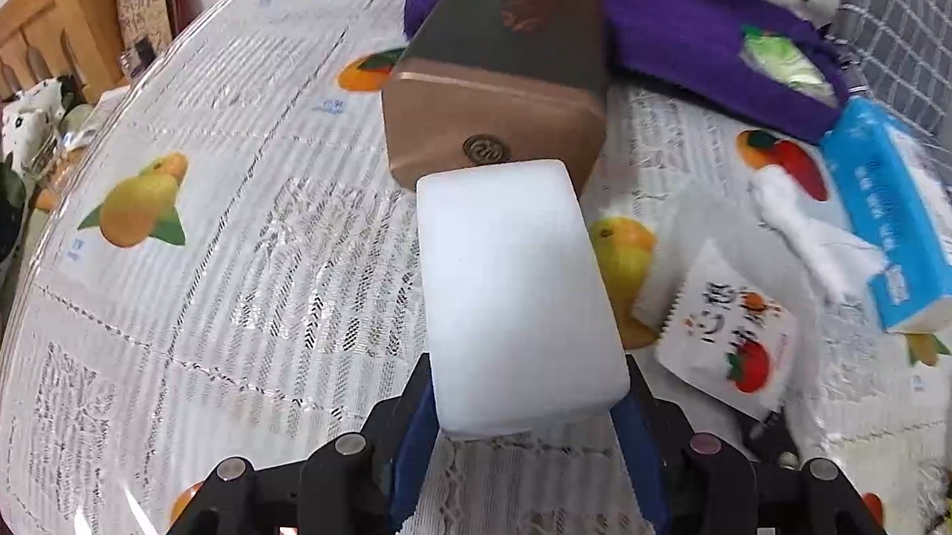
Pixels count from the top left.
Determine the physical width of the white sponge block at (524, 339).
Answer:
4.7 cm
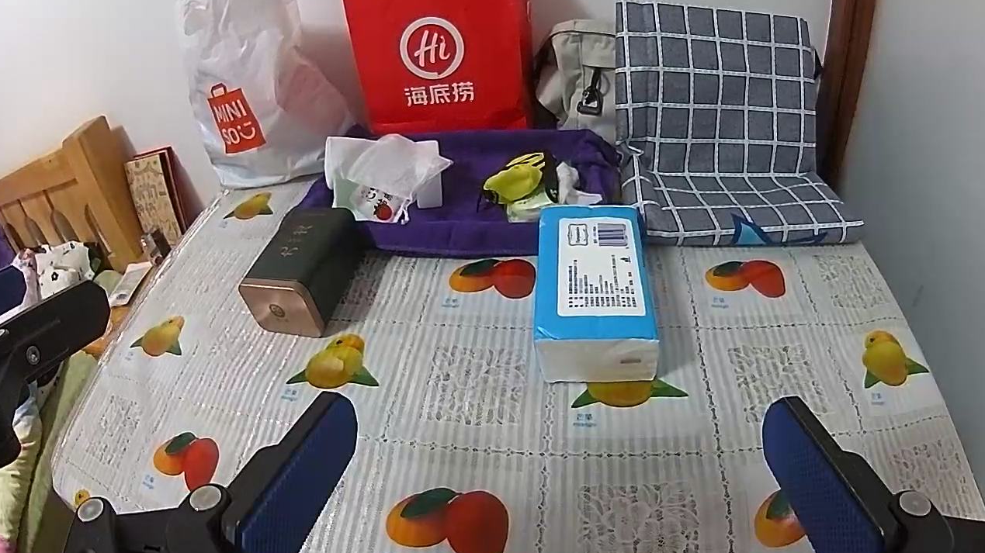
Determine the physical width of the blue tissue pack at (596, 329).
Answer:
8.8 cm
